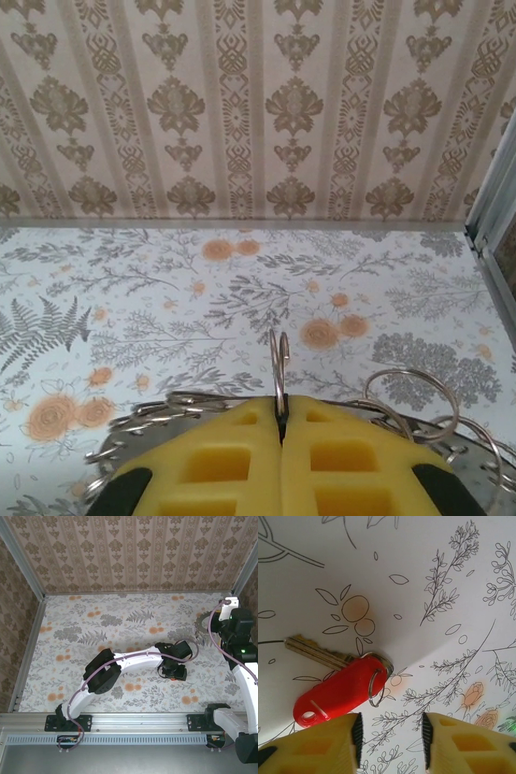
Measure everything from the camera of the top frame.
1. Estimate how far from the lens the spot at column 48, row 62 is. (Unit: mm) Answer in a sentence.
From the lens, the spot at column 48, row 62 is about 475 millimeters away.
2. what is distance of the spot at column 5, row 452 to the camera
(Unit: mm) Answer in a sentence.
The estimated depth of the spot at column 5, row 452 from the camera is 389 millimeters.
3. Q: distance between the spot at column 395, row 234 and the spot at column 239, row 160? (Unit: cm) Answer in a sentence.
The straight-line distance between the spot at column 395, row 234 and the spot at column 239, row 160 is 23.6 centimeters.
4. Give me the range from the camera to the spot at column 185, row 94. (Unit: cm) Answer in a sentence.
Seen from the camera, the spot at column 185, row 94 lies at a depth of 49.5 centimeters.
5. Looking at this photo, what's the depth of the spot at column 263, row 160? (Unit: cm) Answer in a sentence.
The spot at column 263, row 160 sits 55.6 centimeters from the camera.
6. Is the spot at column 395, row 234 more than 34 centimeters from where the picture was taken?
Yep.
